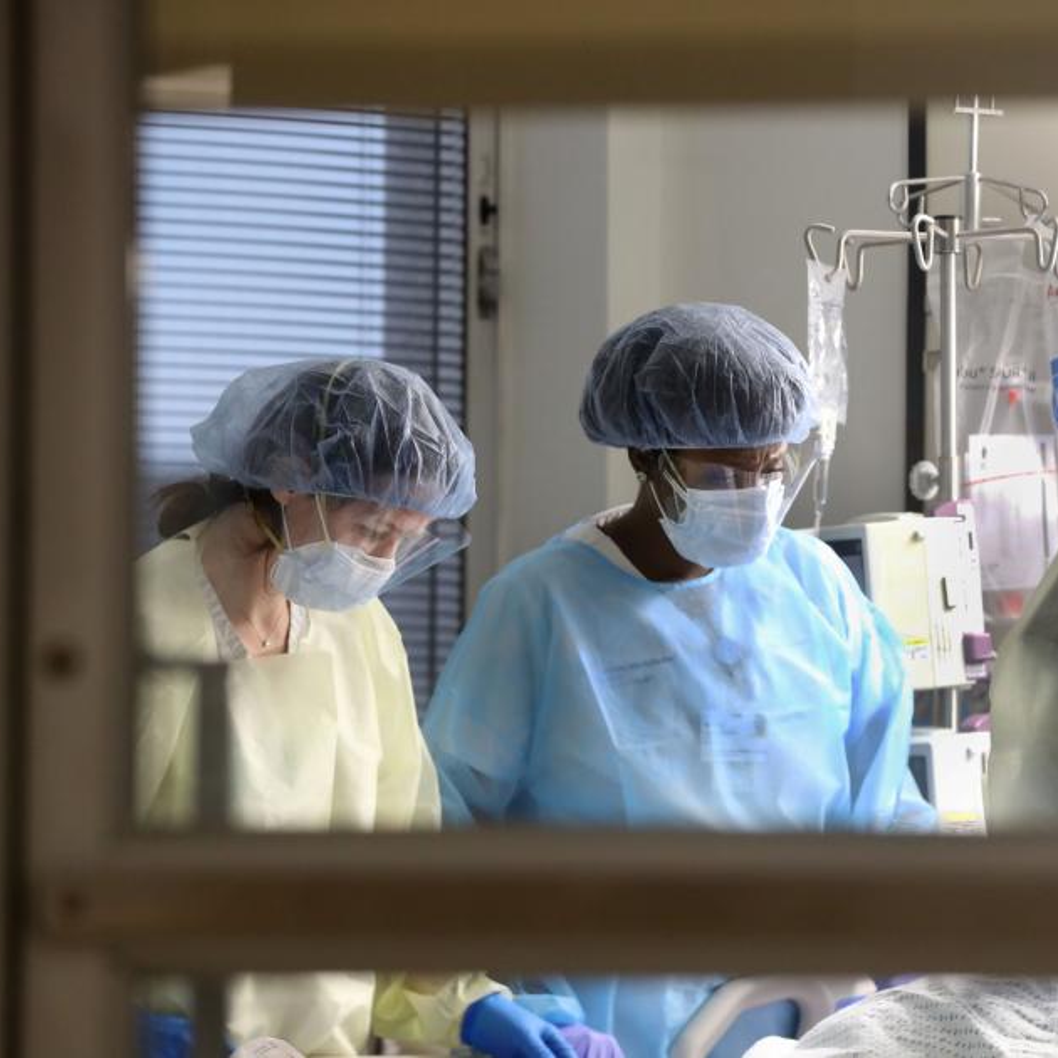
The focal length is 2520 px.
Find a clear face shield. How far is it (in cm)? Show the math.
Pixel: (734, 476)
Endpoints: (657, 491), (811, 469)
Apparent size = sqrt((811 - 657)^2 + (491 - 469)^2) = 156 px
Physical size: about 17.3 cm
Depth = focal length * physical size / apparent size = 2520 * 17.3 / 156 = 279.5 cm
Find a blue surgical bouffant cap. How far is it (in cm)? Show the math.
Pixel: (340, 437)
Endpoints: (199, 424), (474, 457)
Apparent size = sqrt((474 - 199)^2 + (457 - 424)^2) = 277 px
Physical size: about 28.3 cm
Depth = focal length * physical size / apparent size = 2520 * 28.3 / 277 = 257.5 cm
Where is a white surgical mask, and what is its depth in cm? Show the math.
Pixel: (726, 524)
Endpoints: (669, 539), (783, 506)
Apparent size = sqrt((783 - 669)^2 + (539 - 506)^2) = 119 px
Physical size: about 13.0 cm
Depth = focal length * physical size / apparent size = 2520 * 13.0 / 119 = 275.3 cm
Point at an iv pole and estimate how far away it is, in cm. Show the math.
Pixel: (954, 252)
Endpoints: (949, 721), (974, 96)
Apparent size = sqrt((974 - 949)^2 + (721 - 96)^2) = 625 px
Physical size: about 88.6 cm
Depth = focal length * physical size / apparent size = 2520 * 88.6 / 625 = 357.2 cm
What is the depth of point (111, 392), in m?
1.464
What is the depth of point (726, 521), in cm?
275.2
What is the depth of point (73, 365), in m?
1.460
